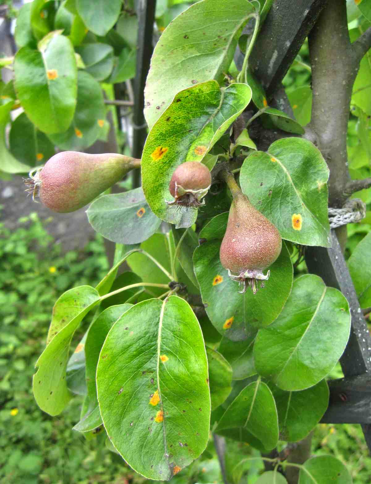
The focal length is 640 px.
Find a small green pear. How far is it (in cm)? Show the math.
Location: (77, 178)
Endpoints: (29, 190), (139, 160)
Size in pixels = sqrt((139 - 29)^2 + (190 - 160)^2) = 114 px
Actual size: about 4.7 cm
Distance = focal length * actual size / size in pixels = 640 * 4.7 / 114 = 26.4 cm
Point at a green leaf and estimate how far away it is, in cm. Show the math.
Location: (155, 387)
Endpoints: (153, 300), (157, 478)
Size in pixels = sqrt((157 - 153)^2 + (478 - 300)^2) = 178 px
Actual size: about 7.1 cm
Distance = focal length * actual size / size in pixels = 640 * 7.1 / 178 = 25.5 cm
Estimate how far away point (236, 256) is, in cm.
23.1
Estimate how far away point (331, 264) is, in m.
0.286
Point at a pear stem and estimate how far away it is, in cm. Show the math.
Location: (231, 183)
Endpoints: (223, 170), (239, 196)
Size in pixels = sqrt((239 - 223)^2 + (196 - 170)^2) = 31 px
Actual size: about 1.2 cm
Distance = focal length * actual size / size in pixels = 640 * 1.2 / 31 = 24.8 cm
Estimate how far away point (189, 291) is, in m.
0.311
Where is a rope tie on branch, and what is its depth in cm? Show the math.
Location: (347, 213)
Endpoints: (329, 220), (365, 205)
Size in pixels = sqrt((365 - 329)^2 + (220 - 205)^2) = 39 px
Actual size: about 1.8 cm
Distance = focal length * actual size / size in pixels = 640 * 1.8 / 39 = 29.5 cm
